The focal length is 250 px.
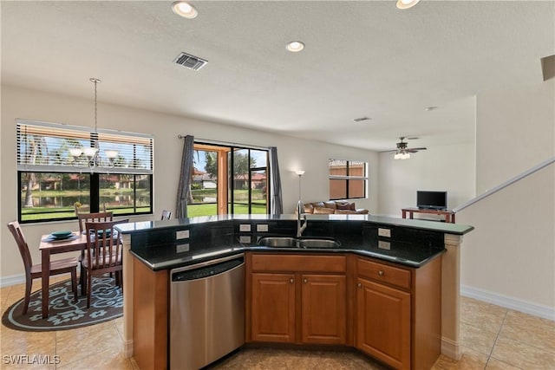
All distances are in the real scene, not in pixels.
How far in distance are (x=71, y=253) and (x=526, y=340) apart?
5964mm

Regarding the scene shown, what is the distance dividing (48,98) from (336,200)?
776cm

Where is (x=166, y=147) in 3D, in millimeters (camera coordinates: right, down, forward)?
(-2160, -728, 4902)

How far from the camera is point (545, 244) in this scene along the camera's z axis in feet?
9.22

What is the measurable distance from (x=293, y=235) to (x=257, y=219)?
1.37ft

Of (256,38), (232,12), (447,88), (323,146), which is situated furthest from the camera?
(323,146)

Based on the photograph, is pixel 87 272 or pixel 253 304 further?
pixel 87 272

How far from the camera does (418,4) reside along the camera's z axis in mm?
1878

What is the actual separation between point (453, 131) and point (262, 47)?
6.06m

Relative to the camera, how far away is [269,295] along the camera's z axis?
2.16 metres

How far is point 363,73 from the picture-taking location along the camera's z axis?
10.1ft

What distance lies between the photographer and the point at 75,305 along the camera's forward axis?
2988 millimetres

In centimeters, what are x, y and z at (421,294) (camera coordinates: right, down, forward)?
(105, 80, 184)

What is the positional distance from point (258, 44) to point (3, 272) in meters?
4.63

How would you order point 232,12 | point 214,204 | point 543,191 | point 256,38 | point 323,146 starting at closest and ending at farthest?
point 232,12, point 256,38, point 543,191, point 214,204, point 323,146

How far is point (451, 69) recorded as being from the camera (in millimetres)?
2961

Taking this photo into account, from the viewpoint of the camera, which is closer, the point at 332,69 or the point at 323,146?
the point at 332,69

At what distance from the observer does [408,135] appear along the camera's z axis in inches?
273

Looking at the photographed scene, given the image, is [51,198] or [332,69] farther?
[51,198]

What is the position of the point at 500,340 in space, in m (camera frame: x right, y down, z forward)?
(2.11, 1.46, 2.37)

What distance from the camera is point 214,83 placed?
3.37m

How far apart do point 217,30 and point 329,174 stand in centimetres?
686

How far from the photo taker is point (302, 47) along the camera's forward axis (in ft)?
8.14
